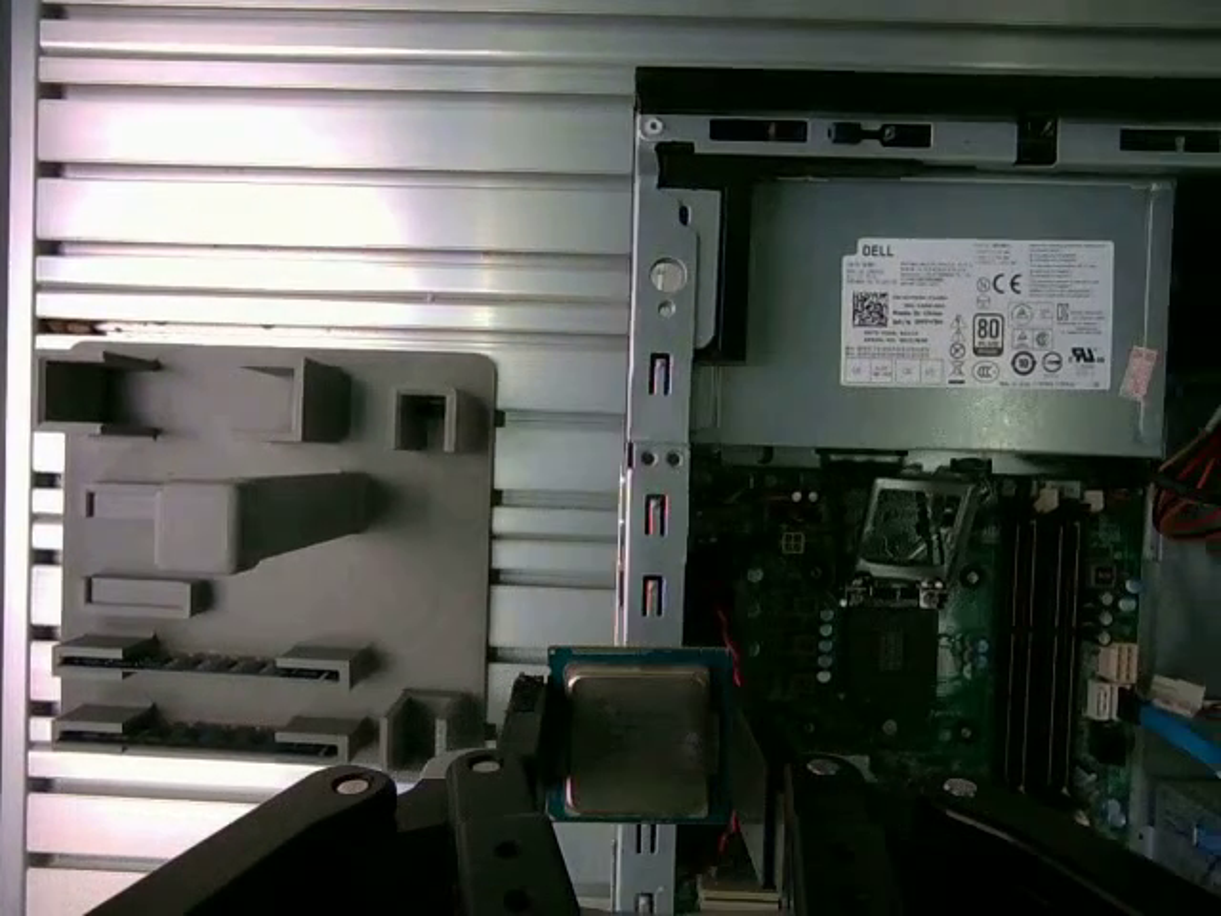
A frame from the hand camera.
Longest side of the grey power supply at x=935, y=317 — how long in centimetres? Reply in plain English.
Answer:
I'd say 11.8 cm.
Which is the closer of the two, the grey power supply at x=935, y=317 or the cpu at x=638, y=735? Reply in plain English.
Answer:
The cpu, it seems.
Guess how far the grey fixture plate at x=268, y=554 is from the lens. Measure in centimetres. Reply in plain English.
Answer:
26.5 cm from the camera.
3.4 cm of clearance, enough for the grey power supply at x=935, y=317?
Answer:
No
